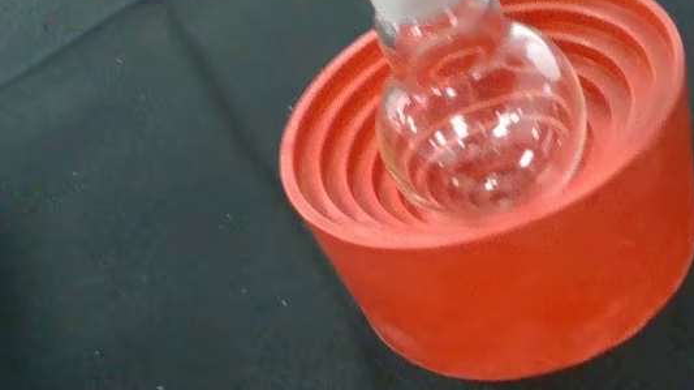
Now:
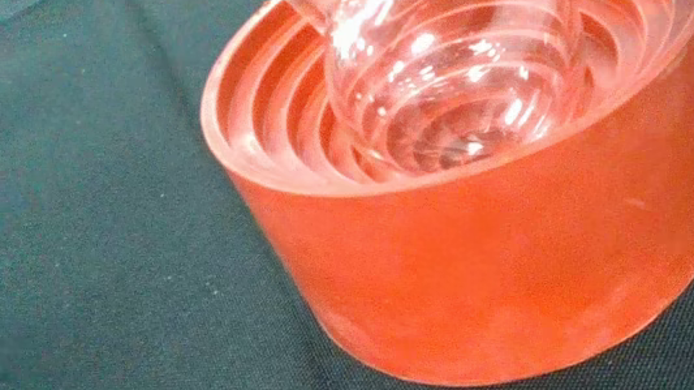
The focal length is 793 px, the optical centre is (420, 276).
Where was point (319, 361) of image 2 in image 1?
[375, 361]
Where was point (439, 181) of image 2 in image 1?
[475, 238]
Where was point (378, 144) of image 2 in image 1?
[421, 191]
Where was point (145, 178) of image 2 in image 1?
[212, 200]
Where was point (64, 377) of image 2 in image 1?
[164, 376]
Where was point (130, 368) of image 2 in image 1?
[220, 367]
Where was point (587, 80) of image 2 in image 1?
[588, 133]
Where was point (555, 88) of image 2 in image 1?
[561, 143]
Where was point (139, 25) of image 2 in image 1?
[190, 53]
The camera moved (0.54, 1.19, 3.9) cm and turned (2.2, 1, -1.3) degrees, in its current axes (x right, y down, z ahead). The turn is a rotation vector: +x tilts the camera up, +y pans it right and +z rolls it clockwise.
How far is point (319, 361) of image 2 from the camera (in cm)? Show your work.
Match in image 1: (375, 361)
Lens distortion: small
Corrected for the turn = (375, 361) rotated by (-2.2, -1, 1.3) degrees = (359, 391)
Shift in x = 359 - 319 = 40 px
Pixels from centre = 359 - 420 = -61 px
Depth = (focal length * move right - pixels from centre * move ahead) / shift = (793 * 0.54 - (-61) * 3.9) / 40 = (428.22 - (-237.9)) / 40 = 666.12 / 40 = 16.7 cm
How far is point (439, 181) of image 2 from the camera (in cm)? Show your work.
Match in image 1: (475, 238)
Lens distortion: small
Corrected for the turn = (475, 238) rotated by (-2.2, -1, 1.3) degrees = (462, 270)
Shift in y = 270 - 181 = 89 px
Pixels from centre = 270 - 276 = -6 px
Depth = (focal length * move down - pixels from centre * move ahead) / shift = (793 * 1.19 - (-6) * 3.9) / 89 = (943.67 - (-23.4)) / 89 = 967.07 / 89 = 10.9 cm
